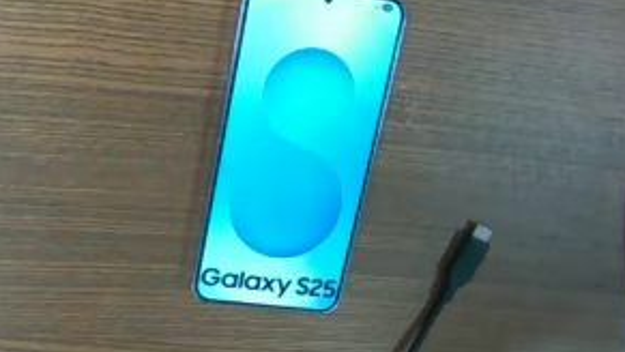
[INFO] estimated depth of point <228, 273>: 32cm
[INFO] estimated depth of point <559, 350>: 40cm
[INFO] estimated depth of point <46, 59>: 27cm
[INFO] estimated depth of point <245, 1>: 28cm
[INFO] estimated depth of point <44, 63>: 27cm
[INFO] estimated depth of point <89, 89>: 28cm
